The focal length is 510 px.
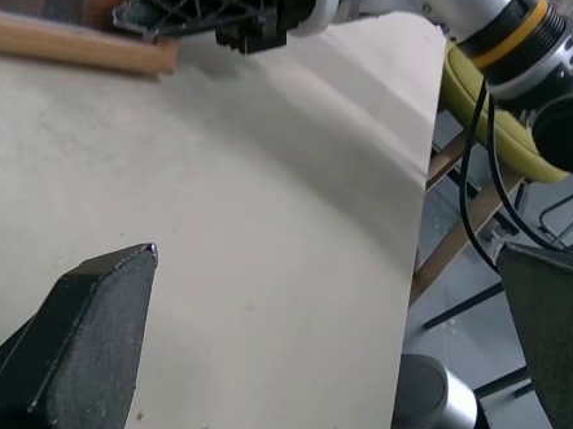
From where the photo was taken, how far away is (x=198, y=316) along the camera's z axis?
20.1 cm

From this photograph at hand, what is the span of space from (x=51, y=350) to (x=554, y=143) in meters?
0.341

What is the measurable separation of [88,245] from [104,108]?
0.263 feet

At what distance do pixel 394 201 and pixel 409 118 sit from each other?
12.1 centimetres

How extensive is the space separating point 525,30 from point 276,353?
0.778 ft

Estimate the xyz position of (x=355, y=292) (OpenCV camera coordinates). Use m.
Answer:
(0.035, 0.040, 0.259)

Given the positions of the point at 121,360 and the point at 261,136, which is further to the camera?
the point at 261,136

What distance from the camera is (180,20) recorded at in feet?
0.863

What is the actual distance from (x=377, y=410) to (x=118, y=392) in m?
0.163

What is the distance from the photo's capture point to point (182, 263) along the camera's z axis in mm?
213

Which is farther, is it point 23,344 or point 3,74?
point 3,74

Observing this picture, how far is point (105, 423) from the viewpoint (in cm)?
7.4

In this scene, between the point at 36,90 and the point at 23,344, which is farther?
the point at 36,90

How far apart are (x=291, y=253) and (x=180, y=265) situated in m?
0.061

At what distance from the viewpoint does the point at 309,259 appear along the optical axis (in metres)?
0.256

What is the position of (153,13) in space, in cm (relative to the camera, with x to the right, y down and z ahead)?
(-6.6, -10.0, 25.7)

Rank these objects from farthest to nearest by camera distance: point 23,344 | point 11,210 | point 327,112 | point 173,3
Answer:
point 327,112, point 173,3, point 11,210, point 23,344

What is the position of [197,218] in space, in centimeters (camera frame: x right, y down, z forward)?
(-4.0, 0.2, 23.4)

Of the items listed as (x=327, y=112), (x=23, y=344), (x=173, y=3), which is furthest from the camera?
(x=327, y=112)

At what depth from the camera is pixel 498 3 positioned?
0.295m

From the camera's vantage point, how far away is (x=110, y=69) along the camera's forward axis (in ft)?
0.862

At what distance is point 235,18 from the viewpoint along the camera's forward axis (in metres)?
0.273

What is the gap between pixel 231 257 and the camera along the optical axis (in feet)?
0.755
